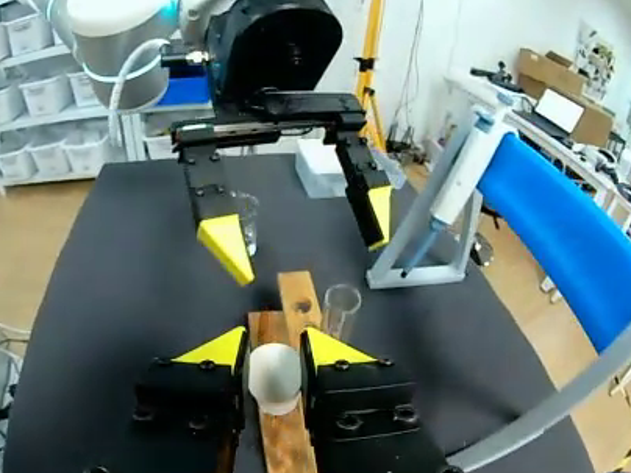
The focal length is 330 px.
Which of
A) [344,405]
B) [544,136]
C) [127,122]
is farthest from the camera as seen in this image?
[127,122]

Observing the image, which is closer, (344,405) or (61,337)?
(344,405)

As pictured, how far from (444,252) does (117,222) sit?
57.3 centimetres

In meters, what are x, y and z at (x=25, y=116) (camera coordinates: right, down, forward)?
(-1.817, -0.737, 1.376)

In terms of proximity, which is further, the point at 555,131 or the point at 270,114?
the point at 555,131

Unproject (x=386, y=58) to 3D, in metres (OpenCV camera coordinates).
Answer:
(0.578, -1.340, 2.221)

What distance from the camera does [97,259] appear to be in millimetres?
426

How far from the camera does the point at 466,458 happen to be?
0.233 meters

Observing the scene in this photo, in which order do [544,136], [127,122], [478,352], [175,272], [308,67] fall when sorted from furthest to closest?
1. [127,122]
2. [544,136]
3. [175,272]
4. [478,352]
5. [308,67]

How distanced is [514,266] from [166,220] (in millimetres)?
1923

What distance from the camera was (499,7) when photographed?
2091 mm

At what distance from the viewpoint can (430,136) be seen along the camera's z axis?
2.778 meters

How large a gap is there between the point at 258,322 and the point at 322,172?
1.034 feet

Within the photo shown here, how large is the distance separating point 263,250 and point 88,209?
34.8cm

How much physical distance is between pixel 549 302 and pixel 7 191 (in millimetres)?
3686

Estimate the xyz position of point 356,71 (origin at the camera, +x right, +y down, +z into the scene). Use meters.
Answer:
(0.339, -1.236, 2.255)

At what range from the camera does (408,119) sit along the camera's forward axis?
261.0 cm

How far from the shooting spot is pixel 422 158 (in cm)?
262.4

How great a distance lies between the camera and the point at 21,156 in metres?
1.429

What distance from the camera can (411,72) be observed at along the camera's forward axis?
7.636 ft

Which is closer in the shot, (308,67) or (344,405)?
(344,405)

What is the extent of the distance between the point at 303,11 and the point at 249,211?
1.066 ft

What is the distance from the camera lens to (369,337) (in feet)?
1.323
